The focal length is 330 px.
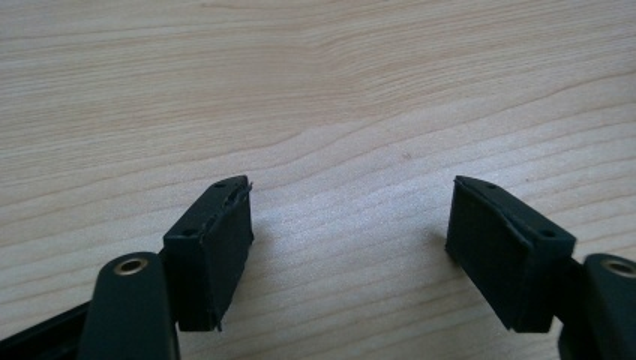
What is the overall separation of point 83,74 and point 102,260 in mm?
93

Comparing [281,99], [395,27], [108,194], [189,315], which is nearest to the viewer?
[189,315]

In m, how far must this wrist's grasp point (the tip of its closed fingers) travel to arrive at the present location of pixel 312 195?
0.012

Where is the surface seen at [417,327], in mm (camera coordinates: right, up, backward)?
(29, -43, -96)

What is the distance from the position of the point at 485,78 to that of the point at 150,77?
0.150m

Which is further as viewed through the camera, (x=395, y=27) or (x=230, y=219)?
(x=395, y=27)

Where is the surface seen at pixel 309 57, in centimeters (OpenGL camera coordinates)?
(-0.4, 5.7, -15.2)

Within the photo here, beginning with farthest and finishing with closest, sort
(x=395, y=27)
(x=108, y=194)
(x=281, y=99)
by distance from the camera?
(x=395, y=27) → (x=281, y=99) → (x=108, y=194)

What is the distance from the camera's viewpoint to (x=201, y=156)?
0.411 feet

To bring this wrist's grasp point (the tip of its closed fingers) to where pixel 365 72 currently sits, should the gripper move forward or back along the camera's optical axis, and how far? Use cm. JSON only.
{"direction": "forward", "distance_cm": 3.4}

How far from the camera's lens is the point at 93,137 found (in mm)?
130

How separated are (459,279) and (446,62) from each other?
0.326 ft

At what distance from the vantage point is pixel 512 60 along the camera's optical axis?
0.151 meters

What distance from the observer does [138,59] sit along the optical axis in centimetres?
15.2

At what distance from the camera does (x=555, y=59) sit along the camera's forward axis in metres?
0.151

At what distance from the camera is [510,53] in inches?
6.03

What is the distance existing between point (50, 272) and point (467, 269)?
5.07 inches

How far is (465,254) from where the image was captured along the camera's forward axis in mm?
87

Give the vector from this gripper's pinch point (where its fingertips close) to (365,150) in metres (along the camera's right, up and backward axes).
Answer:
(0.009, 0.019, -0.013)

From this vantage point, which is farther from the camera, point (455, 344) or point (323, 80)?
point (323, 80)

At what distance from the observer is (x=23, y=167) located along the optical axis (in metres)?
0.123

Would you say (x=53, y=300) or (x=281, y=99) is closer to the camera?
(x=53, y=300)

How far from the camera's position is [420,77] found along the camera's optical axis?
0.477ft

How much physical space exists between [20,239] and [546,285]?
153 millimetres

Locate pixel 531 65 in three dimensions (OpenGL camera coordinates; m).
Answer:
(0.098, 0.053, -0.149)

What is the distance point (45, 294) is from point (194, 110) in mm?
81

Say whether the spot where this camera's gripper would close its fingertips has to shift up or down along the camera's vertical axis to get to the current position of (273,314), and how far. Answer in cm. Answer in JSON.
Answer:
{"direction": "down", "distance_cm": 3.3}
